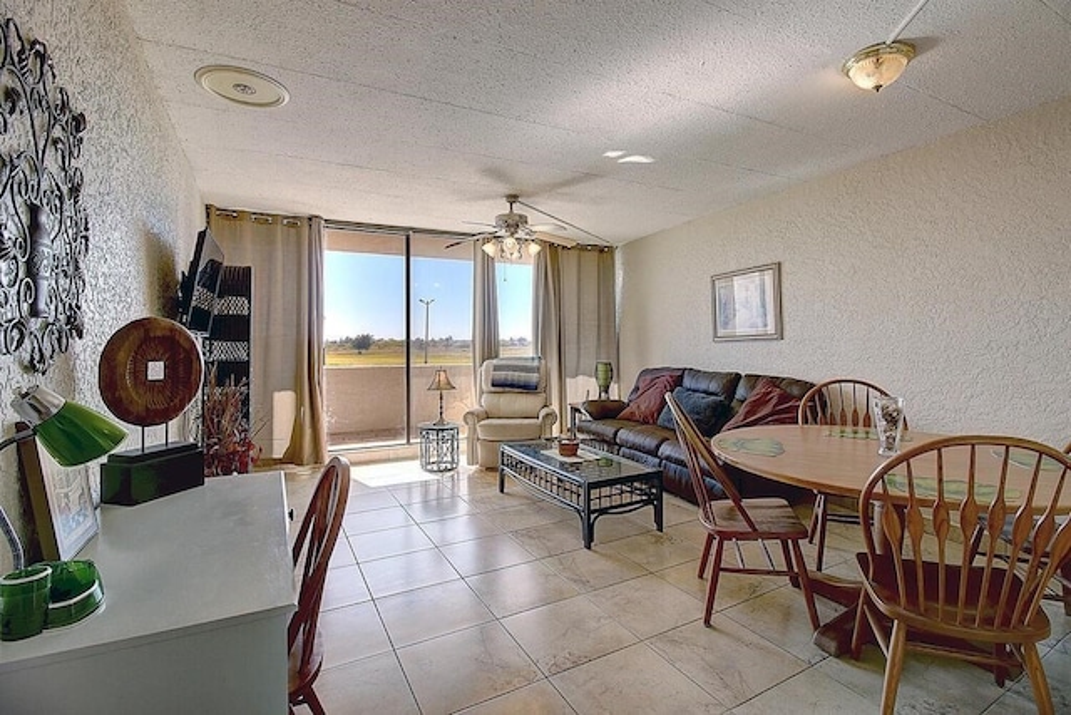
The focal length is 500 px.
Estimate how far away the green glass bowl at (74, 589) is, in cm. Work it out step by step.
Edge pixels: (72, 559), (72, 624)
True size: about 11.8 cm
Size in pixels = 624 - 559 = 65 px
Depth = focal length * true size / size in pixels = 500 * 11.8 / 65 = 90.8 cm
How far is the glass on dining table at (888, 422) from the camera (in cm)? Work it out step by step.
Edge pixels: (887, 395), (891, 455)
True size: about 23.9 cm
Size in pixels = sqrt((891 - 887)^2 + (455 - 395)^2) = 60 px
Depth = focal length * true size / size in pixels = 500 * 23.9 / 60 = 199.2 cm
